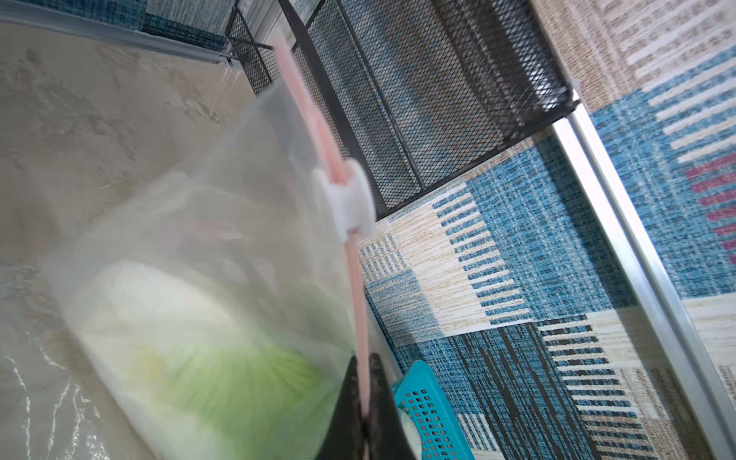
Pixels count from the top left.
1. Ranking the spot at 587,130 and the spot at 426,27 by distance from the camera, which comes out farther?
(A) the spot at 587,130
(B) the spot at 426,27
(B)
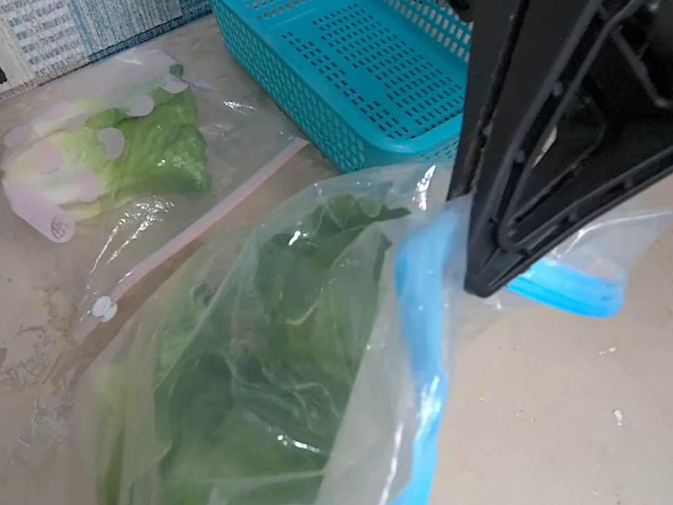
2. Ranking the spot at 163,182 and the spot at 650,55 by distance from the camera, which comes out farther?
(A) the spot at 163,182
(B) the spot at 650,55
(A)
